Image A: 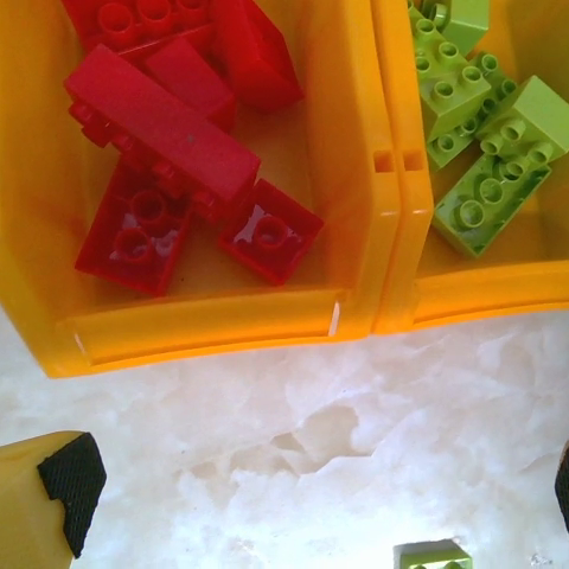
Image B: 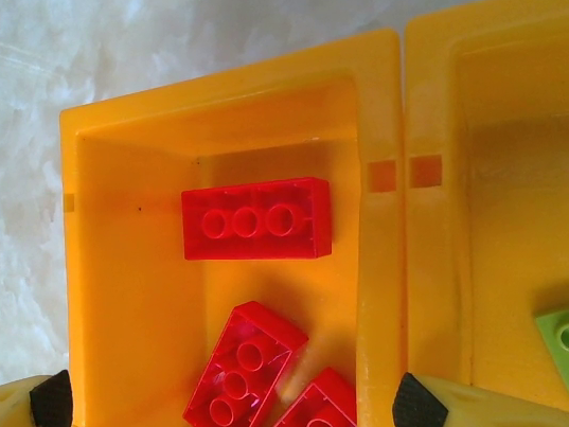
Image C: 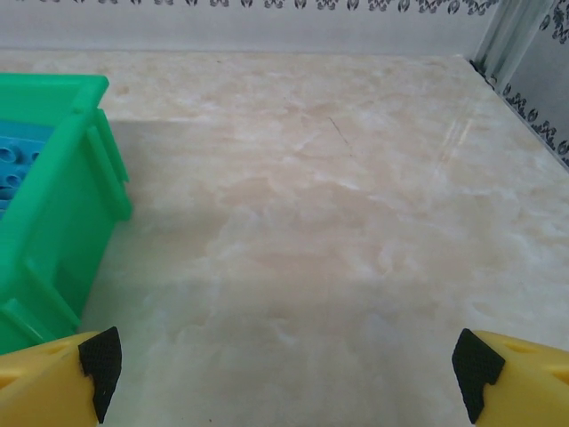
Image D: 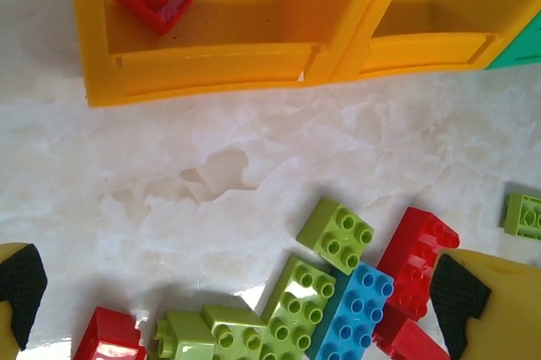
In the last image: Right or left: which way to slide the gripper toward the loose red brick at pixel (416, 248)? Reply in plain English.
Right, judging by the image.
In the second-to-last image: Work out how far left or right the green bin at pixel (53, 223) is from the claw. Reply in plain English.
It comes to 94 mm to the left.
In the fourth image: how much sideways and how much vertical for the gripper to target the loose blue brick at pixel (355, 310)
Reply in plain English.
71 mm to the right and 129 mm down should do it.
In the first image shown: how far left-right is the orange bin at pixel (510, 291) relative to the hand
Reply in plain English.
76 mm to the right.
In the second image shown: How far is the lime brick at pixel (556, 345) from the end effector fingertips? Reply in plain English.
Roughly 114 mm.
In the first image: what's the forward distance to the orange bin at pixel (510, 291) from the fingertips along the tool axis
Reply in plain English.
106 mm along the approach axis.
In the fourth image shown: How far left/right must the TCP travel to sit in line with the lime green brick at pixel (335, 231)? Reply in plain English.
About 57 mm to the right, I think.
